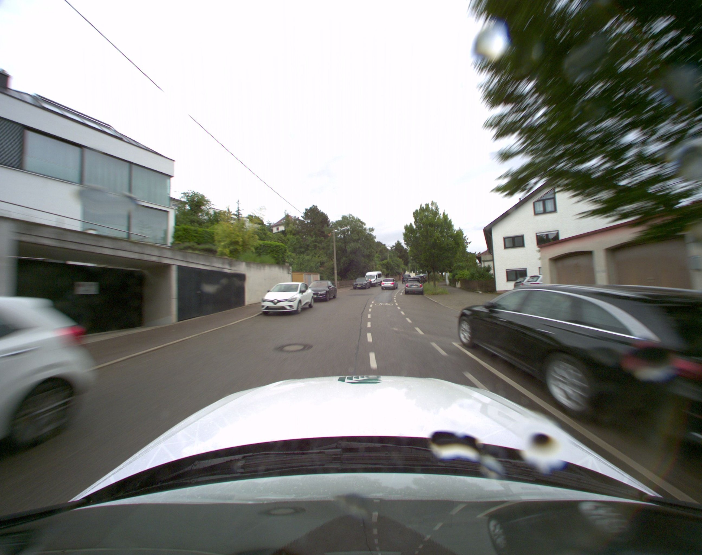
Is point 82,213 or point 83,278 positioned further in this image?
point 82,213

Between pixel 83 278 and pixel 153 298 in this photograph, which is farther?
pixel 153 298

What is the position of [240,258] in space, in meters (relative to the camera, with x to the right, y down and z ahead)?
(-8.19, -1.23, 18.67)

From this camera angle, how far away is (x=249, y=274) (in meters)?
16.4

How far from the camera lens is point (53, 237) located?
637cm

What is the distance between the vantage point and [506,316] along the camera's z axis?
4.42m

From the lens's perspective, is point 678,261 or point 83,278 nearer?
point 678,261

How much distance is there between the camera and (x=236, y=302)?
49.1ft

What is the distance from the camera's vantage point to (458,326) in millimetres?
6271

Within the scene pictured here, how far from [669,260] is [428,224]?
17276 mm

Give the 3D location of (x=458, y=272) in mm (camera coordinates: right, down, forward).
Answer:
(12714, -418, 32563)

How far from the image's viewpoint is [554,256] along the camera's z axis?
12081mm

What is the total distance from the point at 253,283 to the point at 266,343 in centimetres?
1113

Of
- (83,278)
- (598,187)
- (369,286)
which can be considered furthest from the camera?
(369,286)

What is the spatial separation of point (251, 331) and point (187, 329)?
2247 millimetres

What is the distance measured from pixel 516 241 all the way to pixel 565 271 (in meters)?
10.5

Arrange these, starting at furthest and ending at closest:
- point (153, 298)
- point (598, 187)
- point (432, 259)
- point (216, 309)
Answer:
point (432, 259) > point (216, 309) > point (153, 298) > point (598, 187)

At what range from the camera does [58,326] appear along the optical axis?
2830 mm

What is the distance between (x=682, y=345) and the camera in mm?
2186

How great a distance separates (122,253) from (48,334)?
6.98 metres

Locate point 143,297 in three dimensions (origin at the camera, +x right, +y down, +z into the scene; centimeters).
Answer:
(-901, 88, 1112)

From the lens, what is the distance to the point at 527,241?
68.4ft

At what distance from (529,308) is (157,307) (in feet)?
41.2
